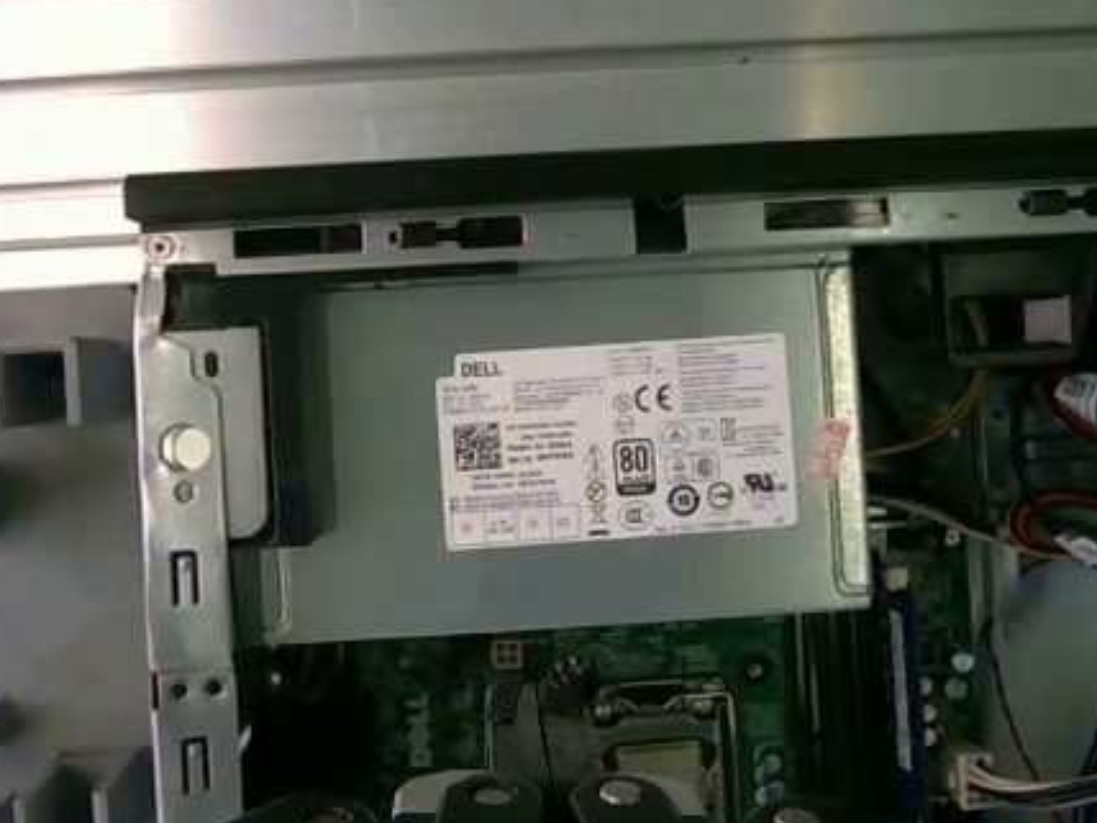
**Question:** So how long's the white sticker at (644, 437), in centimeters?
**Answer:** approx. 7.6 cm

**Question:** Am I right that the white sticker at (644, 437) is wider than 6 cm?
**Answer:** nope

**Question:** Guess how far the white sticker at (644, 437) is from the lens. (Unit: centimeters)
**Answer:** approx. 22.1 cm

